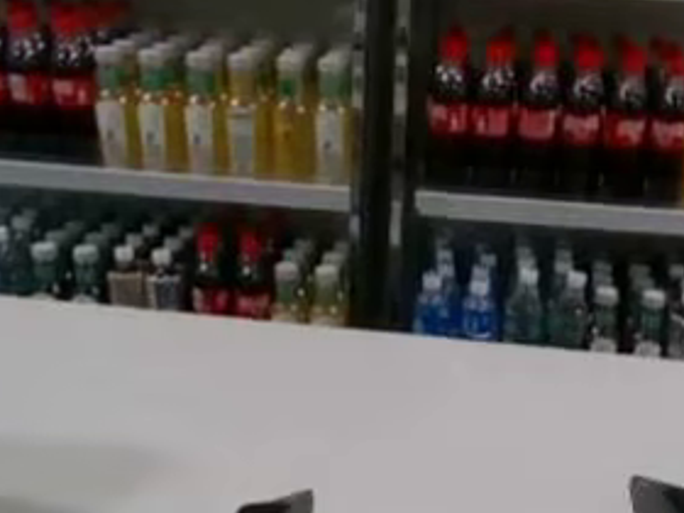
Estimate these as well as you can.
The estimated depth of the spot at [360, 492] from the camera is 454 mm.
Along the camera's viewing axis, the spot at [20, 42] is 1406 mm out.
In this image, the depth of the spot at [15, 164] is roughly 1410 mm.
